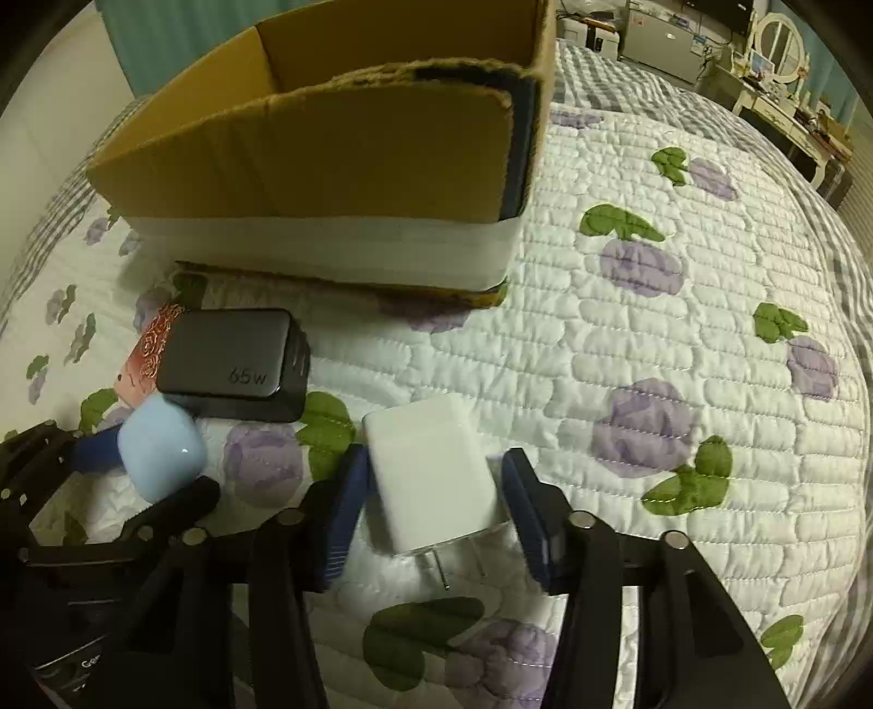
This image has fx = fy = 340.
would the white charger be more than 0.057 m across
Return a boolean.
false

Distance of the cardboard box located at <350, 141> relative to the white charger located at <437, 491>? Use a full sentence.
As the crow flies, the white charger located at <437, 491> to the cardboard box located at <350, 141> is 0.105 m.

